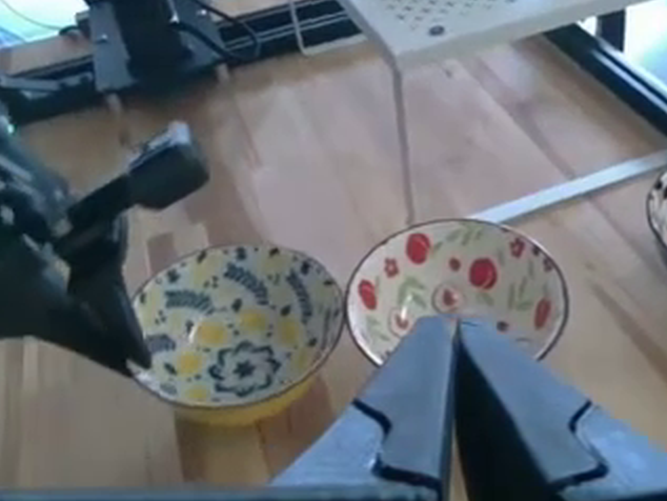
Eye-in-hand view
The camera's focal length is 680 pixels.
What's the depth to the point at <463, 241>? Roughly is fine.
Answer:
41 centimetres
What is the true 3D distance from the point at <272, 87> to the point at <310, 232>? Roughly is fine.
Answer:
22 centimetres
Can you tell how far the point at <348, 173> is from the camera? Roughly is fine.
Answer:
55 centimetres
